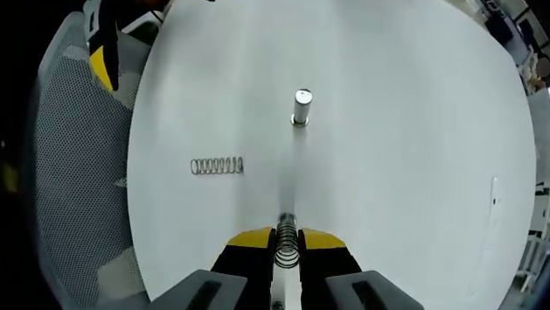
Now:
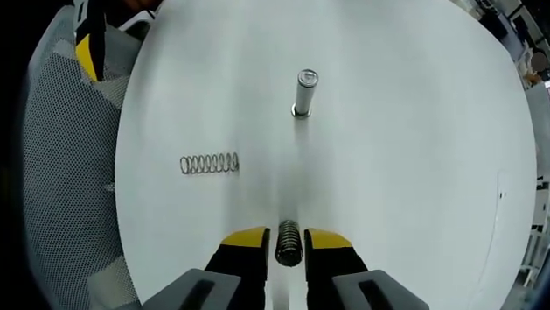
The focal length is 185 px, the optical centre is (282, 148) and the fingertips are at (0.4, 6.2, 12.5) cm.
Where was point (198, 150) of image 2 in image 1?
[207, 153]
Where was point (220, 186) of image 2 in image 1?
[227, 187]
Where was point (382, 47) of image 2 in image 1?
[380, 55]
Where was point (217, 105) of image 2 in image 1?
[224, 112]
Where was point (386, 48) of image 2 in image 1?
[384, 56]
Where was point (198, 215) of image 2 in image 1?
[206, 213]
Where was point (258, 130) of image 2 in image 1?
[261, 136]
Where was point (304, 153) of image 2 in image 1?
[304, 158]
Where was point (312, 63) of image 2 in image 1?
[311, 72]
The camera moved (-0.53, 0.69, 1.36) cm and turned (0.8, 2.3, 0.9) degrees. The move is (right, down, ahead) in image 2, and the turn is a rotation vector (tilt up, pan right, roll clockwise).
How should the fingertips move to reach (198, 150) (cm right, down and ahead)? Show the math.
Same point in image 1: (207, 153)
Lens distortion: small
With the camera's turn undone = (207, 153) rotated by (-0.8, -2.3, -0.9) degrees = (198, 157)
Disparity in y = 157 − 150 = 7 px, too small to triangulate
Depth by eye ≈ 15.6 cm
Right of the camera ≈ -7.6 cm
Down from the camera ≈ 0.2 cm
Offset = (right, down, depth) − fingertips = (-7.6, 0.2, 15.6) − (0.4, 6.2, 12.5) = (-8.0, -6.0, 3.1) cm
Between the fingers? no
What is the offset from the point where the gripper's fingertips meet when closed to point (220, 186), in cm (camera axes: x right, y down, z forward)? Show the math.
Same point in image 1: (227, 187)
Lens distortion: small
With the camera's turn undone = (227, 187) rotated by (-0.8, -2.3, -0.9) degrees = (219, 191)
Disparity in y = 191 − 186 = 5 px, too small to triangulate
Depth by eye ≈ 15.1 cm
Right of the camera ≈ -5.3 cm
Down from the camera ≈ 3.3 cm
Offset = (right, down, depth) − fingertips = (-5.3, 3.3, 15.1) − (0.4, 6.2, 12.5) = (-5.7, -2.9, 2.6) cm
Between the fingers? no
